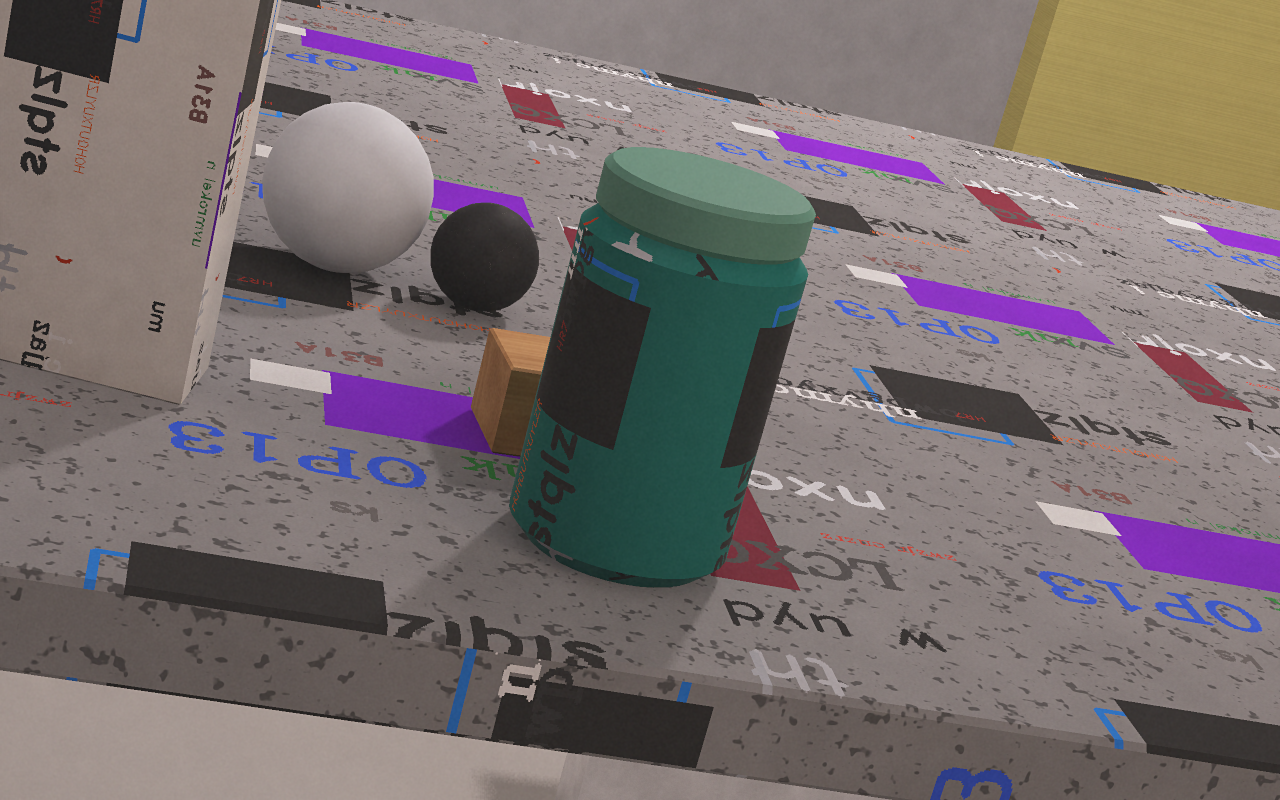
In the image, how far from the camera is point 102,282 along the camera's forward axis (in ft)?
2.23

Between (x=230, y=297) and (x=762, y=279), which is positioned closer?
(x=762, y=279)

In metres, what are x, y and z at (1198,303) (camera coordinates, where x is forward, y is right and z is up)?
(1.207, 0.308, 0.053)

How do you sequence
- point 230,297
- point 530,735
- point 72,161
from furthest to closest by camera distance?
point 230,297, point 72,161, point 530,735

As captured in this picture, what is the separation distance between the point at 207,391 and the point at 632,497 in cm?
16.1

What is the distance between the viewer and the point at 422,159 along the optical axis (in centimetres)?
84.9

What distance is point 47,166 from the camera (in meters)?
0.67

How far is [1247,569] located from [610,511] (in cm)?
28.9

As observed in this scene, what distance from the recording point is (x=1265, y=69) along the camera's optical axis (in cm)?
250.7

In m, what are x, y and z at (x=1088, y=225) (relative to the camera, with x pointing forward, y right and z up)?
(1.334, 0.273, 0.106)

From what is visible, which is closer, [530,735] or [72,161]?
[530,735]

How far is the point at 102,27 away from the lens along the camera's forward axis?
656mm

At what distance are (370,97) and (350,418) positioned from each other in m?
0.48

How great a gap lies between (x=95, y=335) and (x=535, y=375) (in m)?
0.14

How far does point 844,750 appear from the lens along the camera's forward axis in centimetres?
61.9

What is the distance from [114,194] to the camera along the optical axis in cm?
67.2

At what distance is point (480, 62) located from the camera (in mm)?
1335
